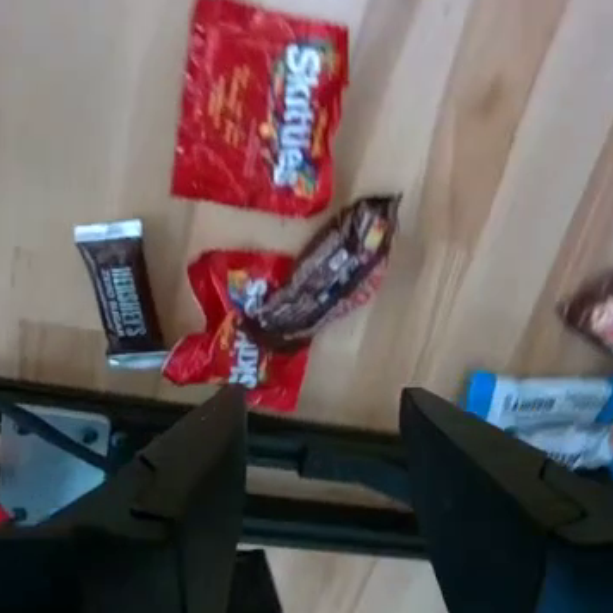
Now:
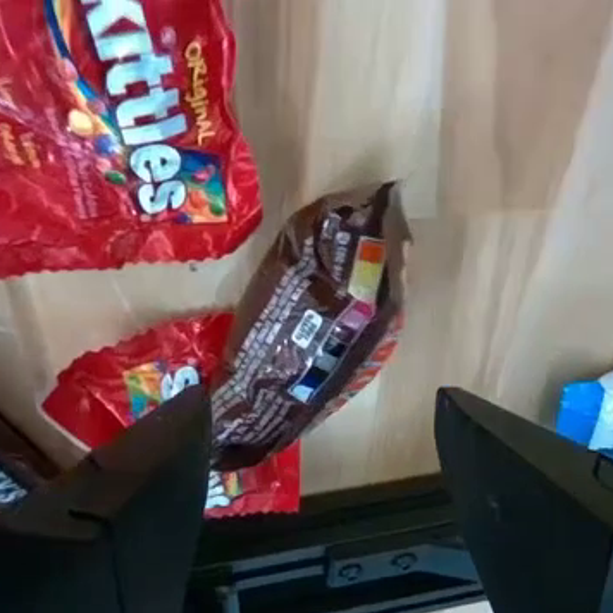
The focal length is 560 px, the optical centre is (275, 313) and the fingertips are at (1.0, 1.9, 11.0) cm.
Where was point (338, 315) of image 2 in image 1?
[357, 254]
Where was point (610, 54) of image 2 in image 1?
[508, 170]
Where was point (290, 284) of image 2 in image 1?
[333, 237]
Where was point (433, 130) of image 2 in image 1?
[418, 188]
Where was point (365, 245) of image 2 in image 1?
[377, 223]
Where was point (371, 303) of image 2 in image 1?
[373, 253]
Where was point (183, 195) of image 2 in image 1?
[295, 178]
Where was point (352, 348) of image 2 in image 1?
[359, 273]
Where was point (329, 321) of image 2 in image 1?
[351, 256]
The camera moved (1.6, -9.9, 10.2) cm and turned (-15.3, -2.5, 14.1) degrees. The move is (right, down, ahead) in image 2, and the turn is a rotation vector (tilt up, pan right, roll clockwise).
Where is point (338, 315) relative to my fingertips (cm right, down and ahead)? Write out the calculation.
Same point in image 1: (357, 254)
Lens distortion: small
With the camera's turn undone = (357, 254) rotated by (15.3, 2.5, -14.1) degrees = (351, 71)
Disparity in y = 71 − 315 = -244 px
Pixels from centre = 71 − 313 = -242 px
Depth = (focal length × move down − pixels from centre × move ahead) / disparity = (560 × (-9.9) − (-242) × 10.2) / (-244) = (-5544 − (-2468.4)) / (-244) = -3075.6 / (-244) = 12.6 cm
Right of the camera = (x − centre x) × depth / focal length = (338 − 275) × 12.6 / 560 = 1.4 cm
Down from the camera = (y − centre y) × depth / focal length = (315 − 313) × 12.6 / 560 = 0.0 cm
From the fingertips = (right, down, depth) − fingertips = (1.4, 0.0, 12.6) − (1.0, 1.9, 11.0) = (0.4, -1.9, 1.6) cm
Would closing now pinch that exact spot? no
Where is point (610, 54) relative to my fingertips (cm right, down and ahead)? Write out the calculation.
Same point in image 1: (508, 170)
Lens distortion: small
With the camera's turn undone = (508, 170) rotated by (15.3, 2.5, -14.1) degrees = (501, -76)
Disparity in y = -76 − 54 = -130 px
Pixels from centre = -76 − 313 = -389 px
Depth = (focal length × move down − pixels from centre × move ahead) / disparity = (560 × (-9.9) − (-389) × 10.2) / (-130) = (-5544 − (-3967.8)) / (-130) = -1576.2 / (-130) = 12.1 cm
Right of the camera = (x − centre x) × depth / focal length = (610 − 275) × 12.1 / 560 = 7.2 cm
Down from the camera = (y − centre y) × depth / focal length = (54 − 313) × 12.1 / 560 = -5.6 cm
From the fingertips = (right, down, depth) − fingertips = (7.2, -5.6, 12.1) − (1.0, 1.9, 11.0) = (6.2, -7.5, 1.1) cm
Would closing now pinch that exact spot? no
